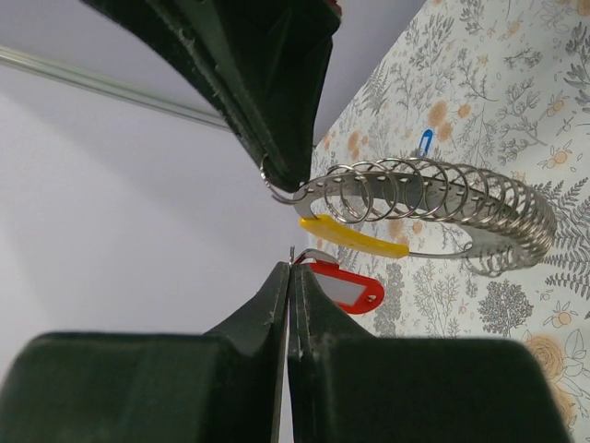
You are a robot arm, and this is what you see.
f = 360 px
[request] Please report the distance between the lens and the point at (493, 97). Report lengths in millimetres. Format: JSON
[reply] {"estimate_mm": 444}
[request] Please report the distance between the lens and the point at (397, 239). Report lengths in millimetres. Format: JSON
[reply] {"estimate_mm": 567}
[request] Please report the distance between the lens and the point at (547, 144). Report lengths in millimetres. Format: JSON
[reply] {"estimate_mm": 367}
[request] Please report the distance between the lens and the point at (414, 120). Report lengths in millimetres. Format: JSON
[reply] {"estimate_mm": 591}
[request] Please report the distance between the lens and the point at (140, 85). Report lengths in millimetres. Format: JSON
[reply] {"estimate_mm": 884}
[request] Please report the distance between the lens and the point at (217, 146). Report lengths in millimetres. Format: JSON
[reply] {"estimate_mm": 951}
